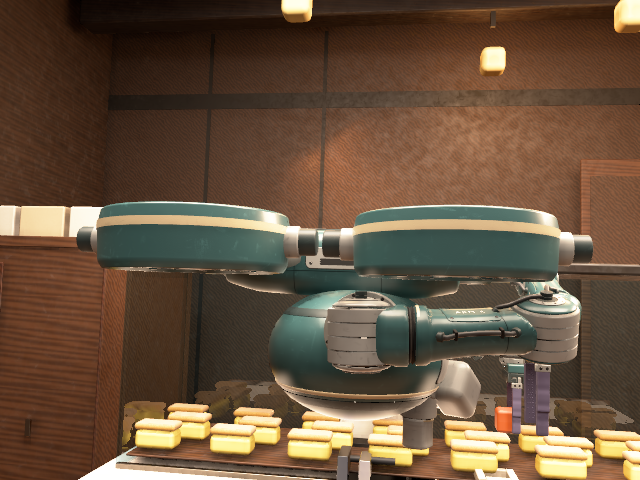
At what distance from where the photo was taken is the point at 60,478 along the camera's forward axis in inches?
83.30

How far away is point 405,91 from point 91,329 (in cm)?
238.9

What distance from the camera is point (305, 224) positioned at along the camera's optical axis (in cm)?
369.8

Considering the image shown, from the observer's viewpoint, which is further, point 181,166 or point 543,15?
point 181,166

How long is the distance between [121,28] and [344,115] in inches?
55.33

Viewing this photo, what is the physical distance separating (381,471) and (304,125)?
2.554m

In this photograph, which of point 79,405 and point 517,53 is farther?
point 517,53

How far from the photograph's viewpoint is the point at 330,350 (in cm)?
75.3

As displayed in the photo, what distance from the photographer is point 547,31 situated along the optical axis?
141.20 inches

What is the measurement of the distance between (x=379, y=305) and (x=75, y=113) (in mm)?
3320

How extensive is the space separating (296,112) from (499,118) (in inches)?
49.12

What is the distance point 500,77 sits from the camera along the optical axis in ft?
11.822

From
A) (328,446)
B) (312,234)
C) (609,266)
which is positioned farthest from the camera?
(328,446)

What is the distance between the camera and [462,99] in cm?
362.0

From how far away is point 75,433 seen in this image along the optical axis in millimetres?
2122

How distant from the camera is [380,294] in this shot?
2.859 feet

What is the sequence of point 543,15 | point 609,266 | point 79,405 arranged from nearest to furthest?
point 609,266 < point 79,405 < point 543,15

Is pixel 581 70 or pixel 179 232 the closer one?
pixel 179 232

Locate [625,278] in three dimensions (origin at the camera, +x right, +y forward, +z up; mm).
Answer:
(885, 1721, -112)

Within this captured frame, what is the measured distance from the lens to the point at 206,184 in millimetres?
3805

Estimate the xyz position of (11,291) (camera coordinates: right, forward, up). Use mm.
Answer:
(-1144, 2202, -191)

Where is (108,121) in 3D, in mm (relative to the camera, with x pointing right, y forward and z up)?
(-1404, 3942, 786)

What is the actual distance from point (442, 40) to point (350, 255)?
329.1 centimetres
